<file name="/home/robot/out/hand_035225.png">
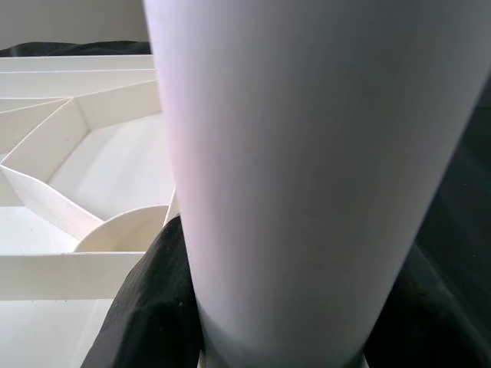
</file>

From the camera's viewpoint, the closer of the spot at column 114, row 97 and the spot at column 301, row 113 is the spot at column 301, row 113.
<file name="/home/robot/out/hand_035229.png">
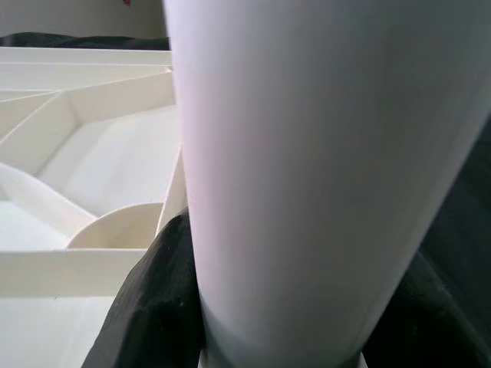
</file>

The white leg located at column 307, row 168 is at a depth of 4.5 centimetres.
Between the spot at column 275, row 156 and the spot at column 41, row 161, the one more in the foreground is the spot at column 275, row 156.
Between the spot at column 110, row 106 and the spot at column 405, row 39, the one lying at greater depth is the spot at column 110, row 106.
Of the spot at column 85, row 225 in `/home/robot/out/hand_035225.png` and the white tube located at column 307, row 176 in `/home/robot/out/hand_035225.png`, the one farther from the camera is the spot at column 85, row 225 in `/home/robot/out/hand_035225.png`.
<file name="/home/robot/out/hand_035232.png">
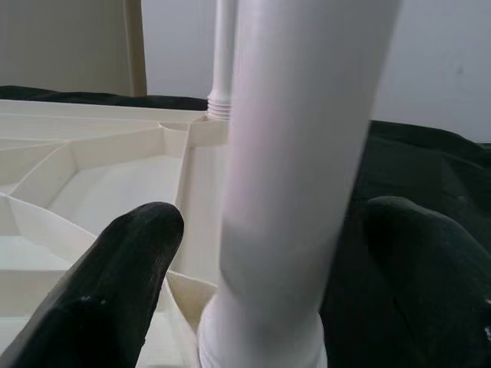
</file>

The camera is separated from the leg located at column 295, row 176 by 7.1 centimetres.
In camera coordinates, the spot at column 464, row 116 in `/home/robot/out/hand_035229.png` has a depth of 4.3 centimetres.
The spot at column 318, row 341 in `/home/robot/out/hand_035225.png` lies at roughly 5.5 centimetres from the camera.
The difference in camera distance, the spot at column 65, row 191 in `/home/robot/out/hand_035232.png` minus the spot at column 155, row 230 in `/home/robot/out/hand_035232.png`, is 15.0 centimetres.
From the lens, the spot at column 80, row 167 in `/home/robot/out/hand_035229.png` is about 21.0 centimetres away.
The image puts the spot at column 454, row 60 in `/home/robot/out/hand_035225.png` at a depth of 3.8 centimetres.
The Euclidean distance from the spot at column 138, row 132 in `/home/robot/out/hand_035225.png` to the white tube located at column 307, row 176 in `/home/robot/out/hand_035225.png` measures 25.0 centimetres.
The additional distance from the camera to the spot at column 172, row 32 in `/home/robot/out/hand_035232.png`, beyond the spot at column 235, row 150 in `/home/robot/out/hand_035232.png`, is 43.6 centimetres.
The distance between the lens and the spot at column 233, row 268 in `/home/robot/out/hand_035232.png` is 8.8 centimetres.
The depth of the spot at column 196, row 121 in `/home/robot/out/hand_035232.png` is 34.8 centimetres.
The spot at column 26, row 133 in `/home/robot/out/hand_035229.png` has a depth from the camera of 22.4 centimetres.
